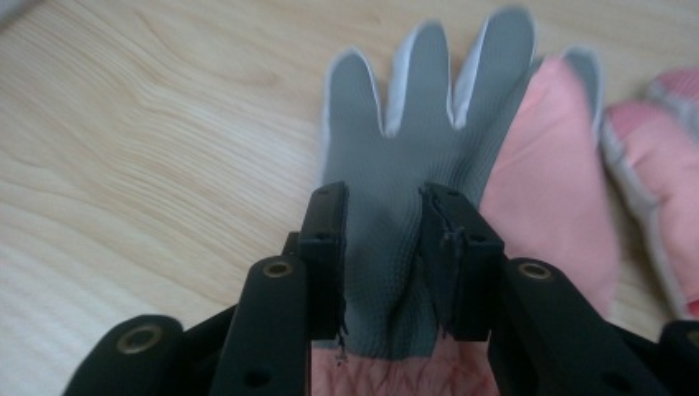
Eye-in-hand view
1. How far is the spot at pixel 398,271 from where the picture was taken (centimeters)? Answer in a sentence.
The distance from the camera to the spot at pixel 398,271 is 10.7 centimeters.
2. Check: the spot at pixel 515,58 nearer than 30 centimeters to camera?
yes
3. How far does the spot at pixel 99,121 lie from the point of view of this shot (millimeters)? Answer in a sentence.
In camera coordinates, the spot at pixel 99,121 has a depth of 172 millimeters.
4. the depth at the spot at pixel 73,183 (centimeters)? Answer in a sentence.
From the lens, the spot at pixel 73,183 is about 15.9 centimeters away.
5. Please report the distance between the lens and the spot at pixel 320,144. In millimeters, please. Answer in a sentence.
The z-distance from the camera to the spot at pixel 320,144 is 165 millimeters.
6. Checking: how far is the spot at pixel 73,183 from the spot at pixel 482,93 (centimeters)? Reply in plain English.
Straight-line distance, the spot at pixel 73,183 to the spot at pixel 482,93: 18.8 centimeters.
